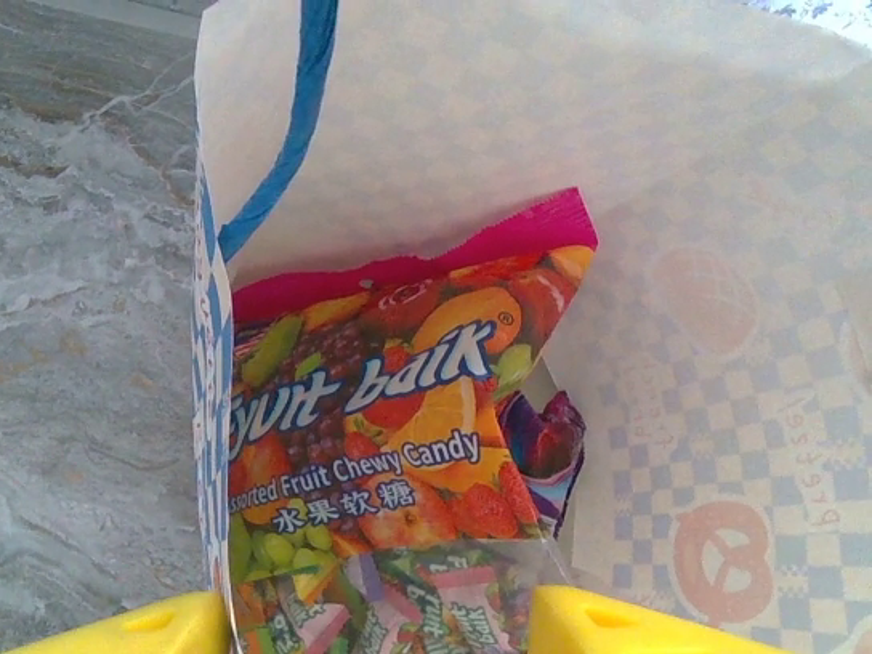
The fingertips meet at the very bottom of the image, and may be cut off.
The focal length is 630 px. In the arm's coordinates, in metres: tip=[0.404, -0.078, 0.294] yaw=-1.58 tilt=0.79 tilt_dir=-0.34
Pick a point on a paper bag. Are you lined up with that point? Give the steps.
Paper bag: pixel (371, 129)
Spot straight below the gripper: (220, 586)
Offset right in the picture: about 0.026 m
Offset up in the picture: about 0.156 m
Picture right, in the arm's axes = (cos(yaw), sin(yaw)) = (cos(-1.58), sin(-1.58)) = (-0.009, -1.000)
Picture up, in the arm's axes = (-sin(yaw), cos(yaw)) = (1.000, -0.009)
Move = offset right * picture right + offset up * picture up = 0.026 * (-0.009, -1.000) + 0.156 * (1.000, -0.009) = (0.156, -0.027) m
New position = tip + move = (0.404, -0.078) + (0.156, -0.027) = (0.560, -0.105) m
Length of the move = sqrt(0.156^2 + (-0.027)^2) = 0.158 m
Lined up (within 0.02 m)? 0.158 >= 0.02, so no
